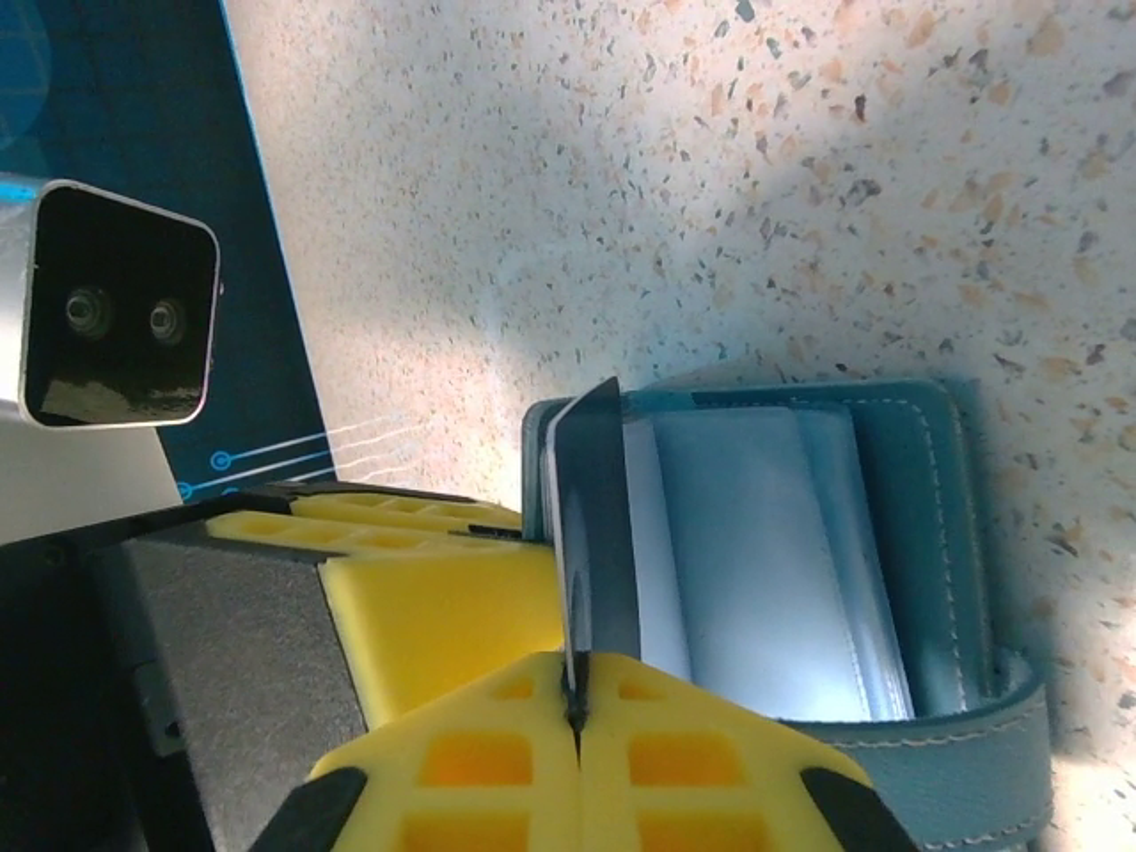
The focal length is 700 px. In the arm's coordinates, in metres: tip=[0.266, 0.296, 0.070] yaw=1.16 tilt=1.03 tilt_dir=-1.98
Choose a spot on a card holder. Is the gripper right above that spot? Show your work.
Card holder: pixel (961, 771)
Spot straight below the gripper: (791, 591)
Error right in the picture ~ 0.031 m
Error up in the picture ~ -0.008 m
Picture right, in the arm's axes = (cos(yaw), sin(yaw)) = (cos(1.16), sin(1.16)) = (0.399, 0.917)
Picture up, in the arm's axes = (-sin(yaw), cos(yaw)) = (-0.917, 0.399)
Move = error right * picture right + error up * picture up = 0.031 * (0.399, 0.917) + (-0.008) * (-0.917, 0.399) = (0.020, 0.025) m
Target = tip + move = (0.266, 0.296) + (0.020, 0.025) = (0.286, 0.321) m
Length of the move = sqrt(0.020**2 + 0.025**2) = 0.032 m
Lined up (within 0.02 m)? 0.032 >= 0.02, so no
